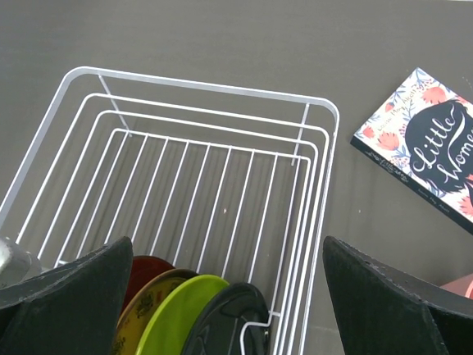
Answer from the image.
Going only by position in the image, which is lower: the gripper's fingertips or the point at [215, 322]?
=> the point at [215, 322]
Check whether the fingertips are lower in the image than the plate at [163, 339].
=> no
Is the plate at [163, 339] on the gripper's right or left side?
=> left
